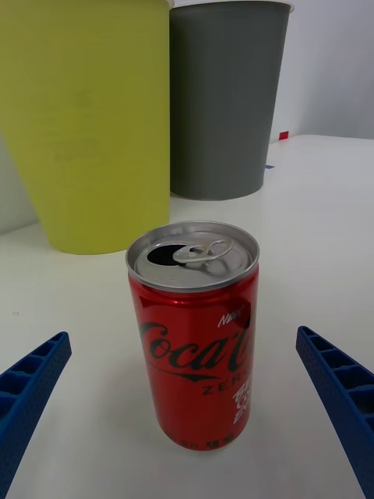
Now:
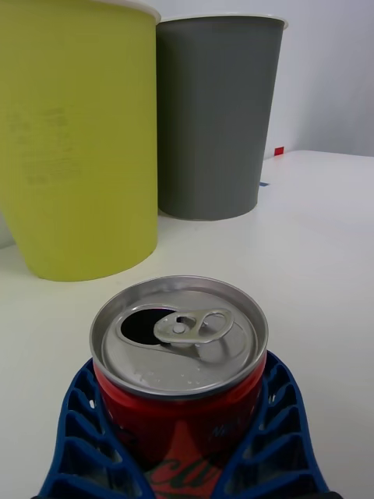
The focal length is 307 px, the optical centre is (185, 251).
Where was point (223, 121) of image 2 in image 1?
[231, 103]
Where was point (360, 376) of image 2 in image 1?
[356, 326]
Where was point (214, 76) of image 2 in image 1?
[223, 59]
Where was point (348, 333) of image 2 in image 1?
[347, 293]
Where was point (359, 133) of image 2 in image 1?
[363, 118]
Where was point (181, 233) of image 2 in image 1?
[191, 211]
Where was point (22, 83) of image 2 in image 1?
[52, 66]
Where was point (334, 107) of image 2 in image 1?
[339, 91]
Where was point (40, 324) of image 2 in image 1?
[67, 289]
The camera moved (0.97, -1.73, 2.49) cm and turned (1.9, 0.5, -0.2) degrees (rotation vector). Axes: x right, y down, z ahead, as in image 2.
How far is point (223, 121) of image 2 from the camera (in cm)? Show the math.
Same point in image 1: (231, 103)
Lens distortion: small
Corrected for the turn = (231, 103) rotated by (-1.9, -0.5, 0.2) degrees = (228, 116)
Parallax in x = 228 − 223 = 5 px, too small to triangulate
Estimated depth ≈ 36.1 cm
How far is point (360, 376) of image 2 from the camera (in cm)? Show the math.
Same point in image 1: (356, 326)
Lens distortion: small
Corrected for the turn = (356, 326) rotated by (-1.9, -0.5, 0.2) degrees = (354, 337)
Parallax in y = 337 − 376 = -39 px
Pixels from centre = 337 − 251 = 86 px
Depth = (focal length × move down − pixels from centre × move ahead) / parallax = (307 × (-1.73) − 86 × 2.49) / (-39) = (-531.11 − 214.14) / (-39) = -745.25 / (-39) = 19.1 cm
